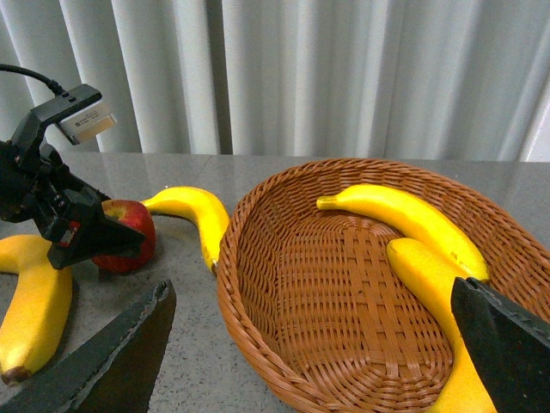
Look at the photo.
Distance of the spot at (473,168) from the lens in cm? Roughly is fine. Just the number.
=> 59
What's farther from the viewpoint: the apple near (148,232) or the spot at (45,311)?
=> apple near (148,232)
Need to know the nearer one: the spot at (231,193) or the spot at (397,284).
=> spot at (397,284)
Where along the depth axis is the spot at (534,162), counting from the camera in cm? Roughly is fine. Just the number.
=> 61
